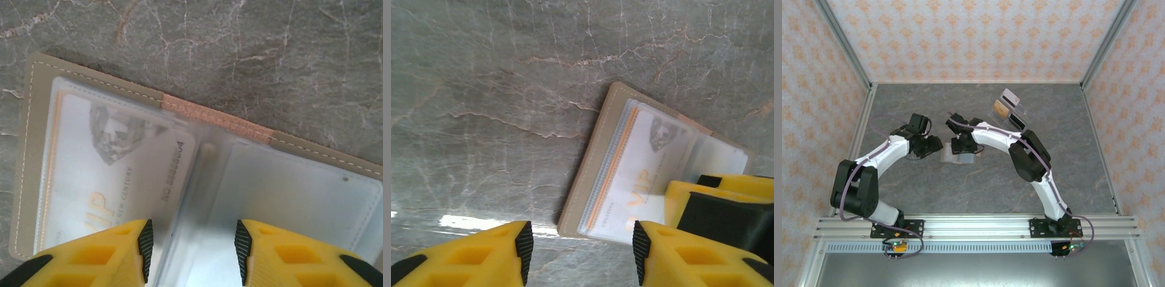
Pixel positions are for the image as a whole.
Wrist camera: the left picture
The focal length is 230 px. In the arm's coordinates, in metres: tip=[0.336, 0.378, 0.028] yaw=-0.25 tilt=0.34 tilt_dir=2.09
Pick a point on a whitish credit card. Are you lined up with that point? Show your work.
Whitish credit card: at (107, 173)
Going straight down, the gripper lands at: (196, 225)
Gap right in the image ≈ -0.040 m
Gap up in the image ≈ 0.019 m
Image right, in the arm's axes = (cos(yaw), sin(yaw)) = (cos(-0.25), sin(-0.25)) = (0.969, -0.247)
Image up, in the arm's axes = (-sin(yaw), cos(yaw)) = (0.247, 0.969)
Move = gap right · image right + gap up · image up = -0.040 · (0.969, -0.247) + 0.019 · (0.247, 0.969) = (-0.034, 0.028) m
New position = tip + move = (0.336, 0.378) + (-0.034, 0.028) = (0.302, 0.406) m
Distance to move = √((-0.034)² + 0.028²) = 0.044 m
Lined up (within 0.02 m)? 0.044 ≥ 0.02, so no
